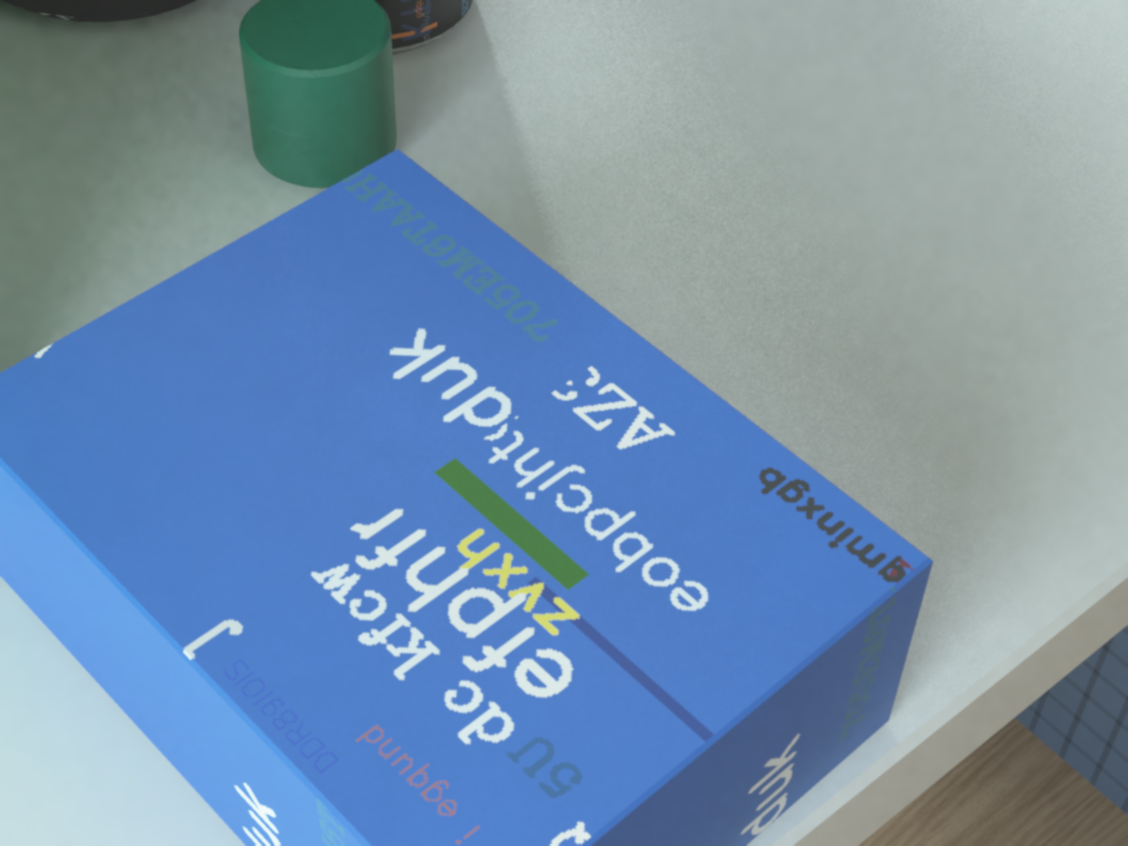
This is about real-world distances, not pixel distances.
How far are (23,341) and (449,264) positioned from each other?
115 mm

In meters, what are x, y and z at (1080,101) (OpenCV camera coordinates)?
(0.134, -0.084, 0.501)

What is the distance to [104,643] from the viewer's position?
0.35 meters

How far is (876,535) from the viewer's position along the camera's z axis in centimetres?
33.8

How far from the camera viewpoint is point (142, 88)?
49.5cm

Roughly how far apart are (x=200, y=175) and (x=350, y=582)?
0.586 feet

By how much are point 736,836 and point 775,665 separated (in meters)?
0.04

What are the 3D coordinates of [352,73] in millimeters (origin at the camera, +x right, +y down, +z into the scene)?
(-49, -81, 448)

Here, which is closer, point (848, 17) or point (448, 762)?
point (448, 762)

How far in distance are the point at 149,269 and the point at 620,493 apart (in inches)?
6.33

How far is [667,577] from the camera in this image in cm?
33.0

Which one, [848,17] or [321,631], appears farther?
[848,17]

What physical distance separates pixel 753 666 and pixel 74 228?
0.731 feet

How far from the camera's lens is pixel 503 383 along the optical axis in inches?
14.14

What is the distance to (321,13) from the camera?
0.46 m

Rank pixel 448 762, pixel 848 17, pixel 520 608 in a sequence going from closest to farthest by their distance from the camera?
pixel 448 762, pixel 520 608, pixel 848 17

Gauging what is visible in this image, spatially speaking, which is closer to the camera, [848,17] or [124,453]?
[124,453]

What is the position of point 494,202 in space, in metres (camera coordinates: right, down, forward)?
(-0.017, -0.054, 0.470)

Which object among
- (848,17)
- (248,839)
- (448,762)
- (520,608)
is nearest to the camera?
(448,762)

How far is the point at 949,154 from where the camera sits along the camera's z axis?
0.49 metres

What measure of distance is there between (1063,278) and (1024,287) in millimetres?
10

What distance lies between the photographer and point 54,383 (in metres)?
0.36

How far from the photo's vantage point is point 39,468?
13.50 inches
